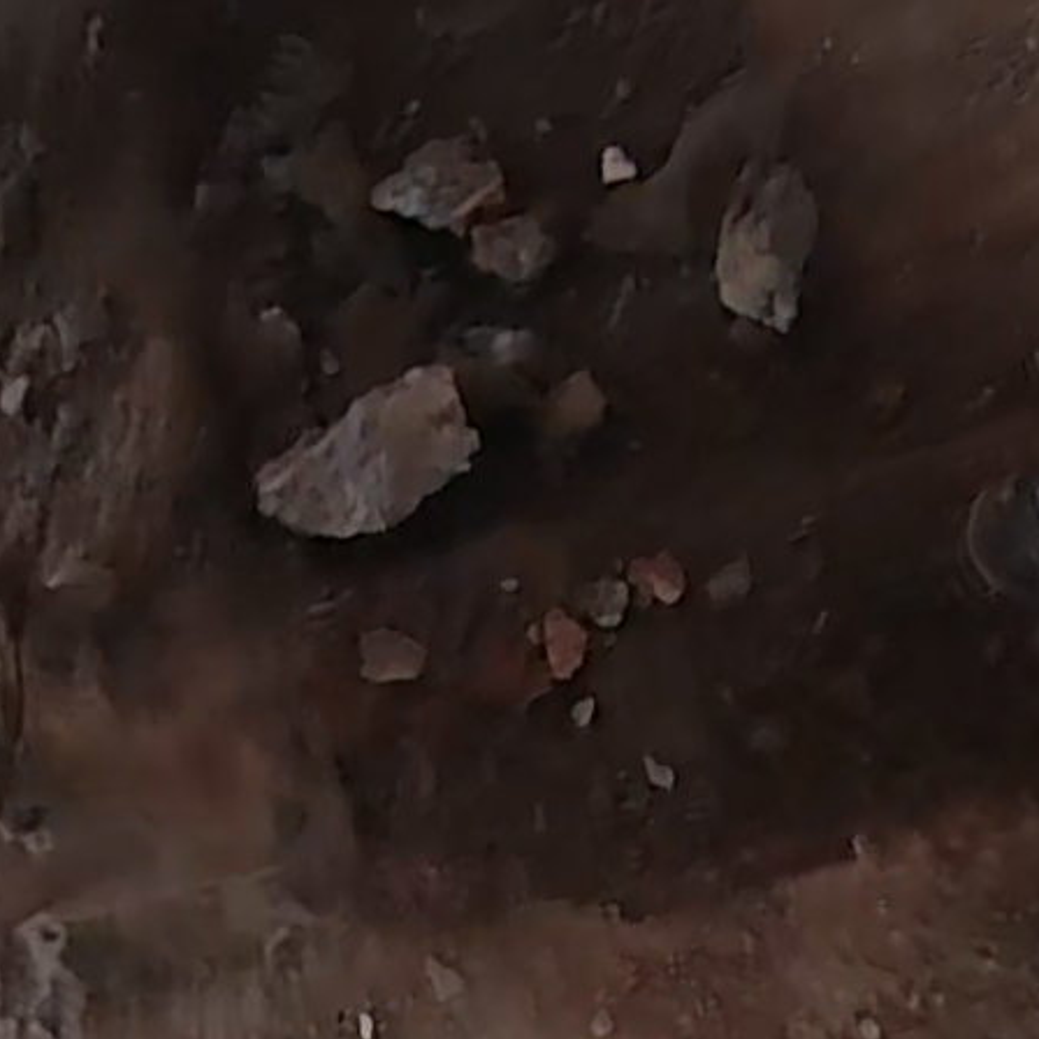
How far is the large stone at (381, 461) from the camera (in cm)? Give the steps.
Opposite edges: (261, 514), (455, 377)
Real span: about 8.2 cm
Span in pixels = sqrt((455 - 261)^2 + (514 - 377)^2) = 237 px
Focal length: about 1370 px
Depth = focal length * real span / span in pixels = 1370 * 8.2 / 237 = 47.4 cm
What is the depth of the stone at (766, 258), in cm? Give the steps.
Opposite edges: (786, 163), (749, 320)
Real span: about 5.7 cm
Span in pixels = sqrt((786 - 749)^2 + (320 - 163)^2) = 161 px
Depth = focal length * real span / span in pixels = 1370 * 5.7 / 161 = 48.5 cm
